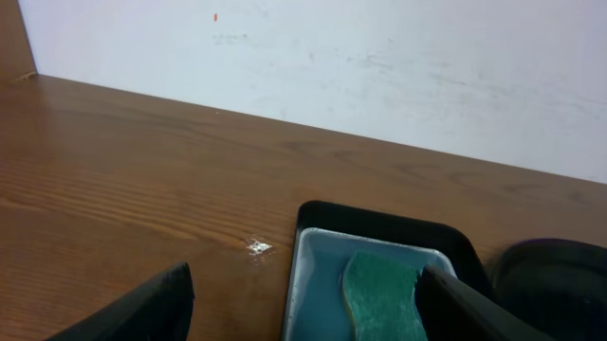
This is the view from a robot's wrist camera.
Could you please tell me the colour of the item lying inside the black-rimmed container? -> The item inside the container is dark green.
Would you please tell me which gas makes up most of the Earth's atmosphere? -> Nitrogen makes up most of the Earth's atmosphere.
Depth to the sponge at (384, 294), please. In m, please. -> It's about 0.262m away.
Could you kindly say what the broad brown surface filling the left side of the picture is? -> A wooden table
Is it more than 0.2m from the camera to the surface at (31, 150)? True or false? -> True.
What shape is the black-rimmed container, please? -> Rectangular with rounded corners
